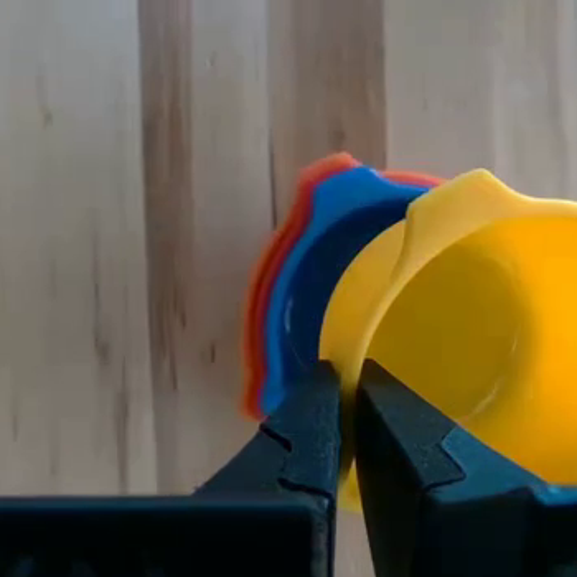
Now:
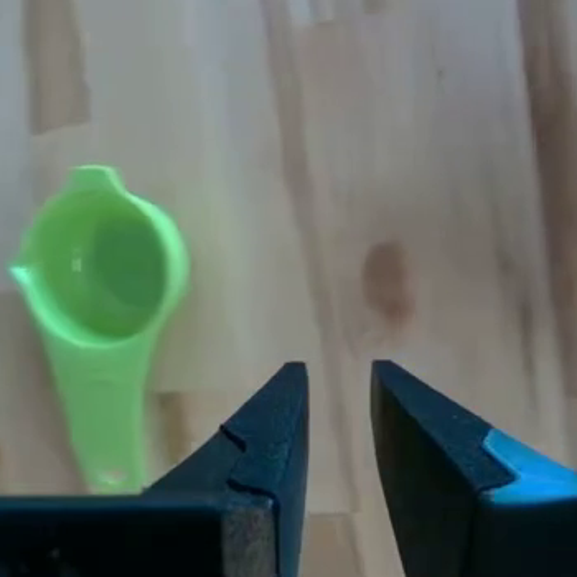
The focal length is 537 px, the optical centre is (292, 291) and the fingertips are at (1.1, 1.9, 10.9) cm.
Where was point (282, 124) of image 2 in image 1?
out of view
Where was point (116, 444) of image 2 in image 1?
out of view
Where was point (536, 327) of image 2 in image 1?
[133, 423]
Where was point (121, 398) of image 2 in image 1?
out of view
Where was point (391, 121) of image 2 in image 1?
out of view
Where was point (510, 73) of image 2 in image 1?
[126, 130]
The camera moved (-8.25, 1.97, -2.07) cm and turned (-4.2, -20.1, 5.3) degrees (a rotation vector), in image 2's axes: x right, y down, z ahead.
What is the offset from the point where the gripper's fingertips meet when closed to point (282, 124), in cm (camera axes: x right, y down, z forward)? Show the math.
Match in image 1: out of view, so can't triangulate
Depth ~ 22.6 cm
Right of the camera = (x - centre x) * depth / focal length = (282 - 292) * 22.6 / 537 = -0.4 cm
Down from the camera = (y - centre y) * depth / focal length = (124 - 291) * 22.6 / 537 = -7.0 cm
From the fingertips = (right, down, depth) - fingertips = (-0.4, -7.0, 22.6) - (1.1, 1.9, 10.9) = (-1.5, -8.9, 11.7) cm
Would closing now pinch that exact spot? no
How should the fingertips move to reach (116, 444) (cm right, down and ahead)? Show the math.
Match in image 1: out of view, so can't triangulate
Depth ~ 22.7 cm
Right of the camera = (x - centre x) * depth / focal length = (116 - 292) * 22.7 / 537 = -7.4 cm
Down from the camera = (y - centre y) * depth / focal length = (444 - 291) * 22.7 / 537 = 6.5 cm
From the fingertips = (right, down, depth) - fingertips = (-7.4, 6.5, 22.7) - (1.1, 1.9, 10.9) = (-8.5, 4.6, 11.8) cm
Would closing now pinch that exact spot? no
